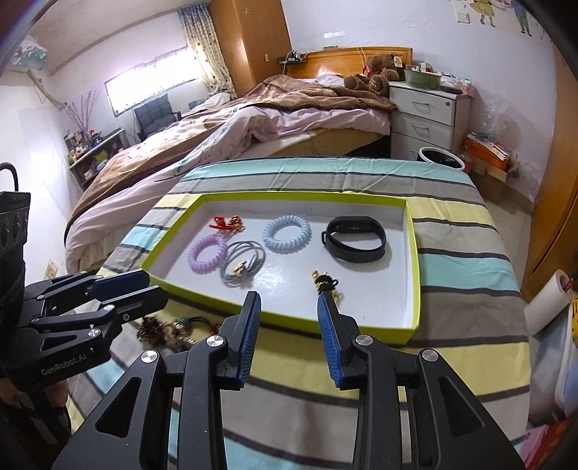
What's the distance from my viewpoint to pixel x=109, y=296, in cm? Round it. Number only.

14

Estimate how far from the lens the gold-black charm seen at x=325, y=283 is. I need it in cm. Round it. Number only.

18

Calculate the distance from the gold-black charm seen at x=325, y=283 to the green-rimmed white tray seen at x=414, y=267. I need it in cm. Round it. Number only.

8

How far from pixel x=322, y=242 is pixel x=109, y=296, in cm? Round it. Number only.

21

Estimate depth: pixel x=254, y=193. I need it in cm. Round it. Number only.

28

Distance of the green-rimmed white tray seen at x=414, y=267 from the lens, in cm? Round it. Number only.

16

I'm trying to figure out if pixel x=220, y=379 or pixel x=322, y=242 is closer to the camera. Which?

pixel x=220, y=379

